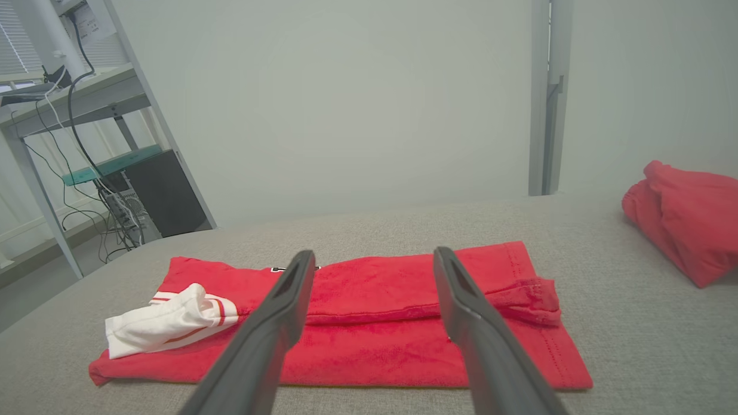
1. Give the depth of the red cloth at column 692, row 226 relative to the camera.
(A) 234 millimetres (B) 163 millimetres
(A)
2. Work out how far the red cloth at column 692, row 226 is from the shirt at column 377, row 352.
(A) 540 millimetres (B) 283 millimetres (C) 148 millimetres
(B)
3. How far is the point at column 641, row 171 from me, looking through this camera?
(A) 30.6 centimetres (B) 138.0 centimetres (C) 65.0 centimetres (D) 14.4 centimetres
(C)
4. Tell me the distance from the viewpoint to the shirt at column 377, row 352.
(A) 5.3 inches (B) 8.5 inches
(B)
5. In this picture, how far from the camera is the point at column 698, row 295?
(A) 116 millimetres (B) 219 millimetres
(B)
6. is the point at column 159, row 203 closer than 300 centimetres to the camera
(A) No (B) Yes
(B)
